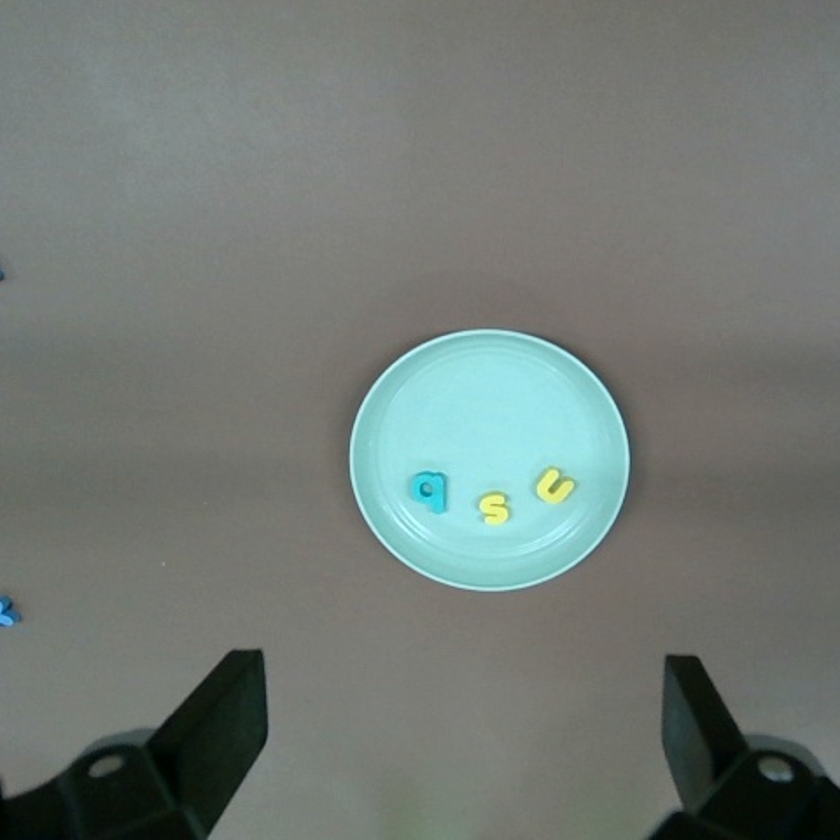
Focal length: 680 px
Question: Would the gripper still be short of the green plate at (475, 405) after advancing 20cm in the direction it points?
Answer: yes

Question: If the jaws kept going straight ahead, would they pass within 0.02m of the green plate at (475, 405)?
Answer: no

